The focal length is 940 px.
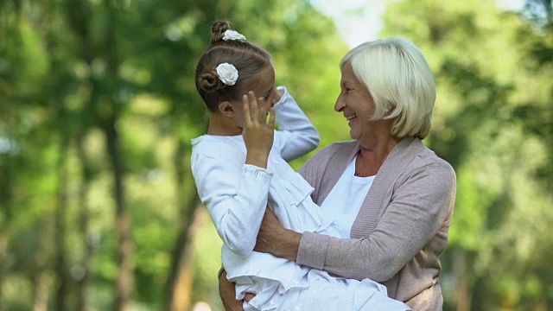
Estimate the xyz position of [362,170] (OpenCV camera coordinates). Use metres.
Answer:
(0.33, 0.06, 3.57)

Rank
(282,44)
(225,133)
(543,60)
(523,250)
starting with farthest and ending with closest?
1. (523,250)
2. (282,44)
3. (543,60)
4. (225,133)

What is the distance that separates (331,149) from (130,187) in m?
23.9

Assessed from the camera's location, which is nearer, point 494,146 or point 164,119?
point 164,119

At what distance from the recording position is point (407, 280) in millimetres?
3227

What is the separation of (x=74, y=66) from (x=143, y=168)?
6.30 metres

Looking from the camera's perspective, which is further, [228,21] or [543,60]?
[543,60]

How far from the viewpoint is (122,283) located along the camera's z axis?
55.2 feet

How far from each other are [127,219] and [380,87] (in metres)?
14.2

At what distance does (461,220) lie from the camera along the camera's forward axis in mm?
23750

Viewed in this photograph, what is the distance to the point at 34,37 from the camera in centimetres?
1947

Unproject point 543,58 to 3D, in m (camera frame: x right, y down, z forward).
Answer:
(2.77, -1.01, 9.77)

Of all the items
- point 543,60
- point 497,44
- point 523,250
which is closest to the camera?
point 543,60

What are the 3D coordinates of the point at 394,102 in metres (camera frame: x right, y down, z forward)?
(0.41, -0.19, 3.29)

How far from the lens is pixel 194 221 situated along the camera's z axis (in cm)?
1794

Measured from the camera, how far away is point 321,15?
17422 mm

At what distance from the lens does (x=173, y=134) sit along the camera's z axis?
742 inches

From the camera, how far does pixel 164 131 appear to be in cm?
2144

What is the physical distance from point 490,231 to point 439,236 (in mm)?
23343

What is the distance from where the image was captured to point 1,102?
17453 mm

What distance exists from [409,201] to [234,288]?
0.69m

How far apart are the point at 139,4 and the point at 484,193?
12633 mm

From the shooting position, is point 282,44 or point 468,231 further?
point 468,231
